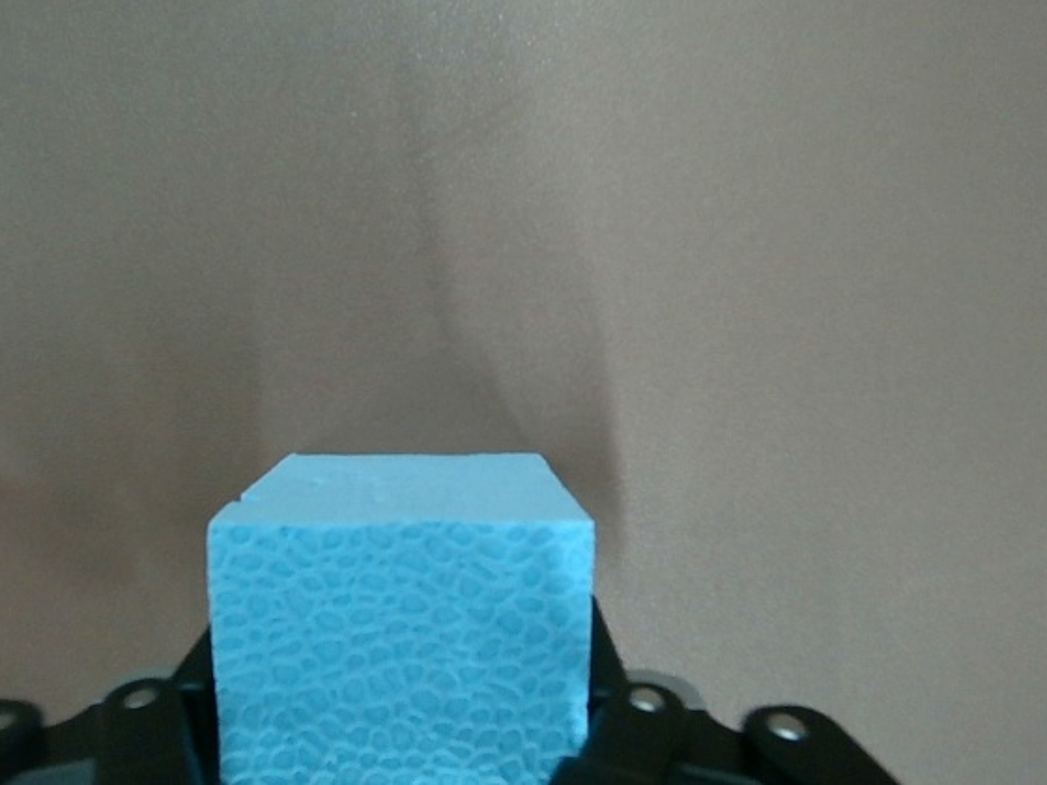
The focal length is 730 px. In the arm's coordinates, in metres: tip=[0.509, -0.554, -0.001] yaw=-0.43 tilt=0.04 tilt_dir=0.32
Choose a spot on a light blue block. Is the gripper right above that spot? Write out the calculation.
Light blue block: at (397, 640)
Where the gripper would land: (412, 652)
Offset right in the picture: about 0.000 m
Offset up in the picture: about 0.025 m
Picture right, in the arm's axes = (cos(yaw), sin(yaw)) = (cos(-0.43), sin(-0.43)) = (0.909, -0.417)
Picture up, in the arm's axes = (-sin(yaw), cos(yaw)) = (0.417, 0.909)
Move = offset right * picture right + offset up * picture up = 0.000 * (0.909, -0.417) + 0.025 * (0.417, 0.909) = (0.010, 0.023) m
Target = tip + move = (0.509, -0.554) + (0.010, 0.023) = (0.519, -0.531) m
Length of the move = sqrt(0.010^2 + 0.023^2) = 0.025 m
Lined up (within 0.02 m)? 0.025 >= 0.02, so no
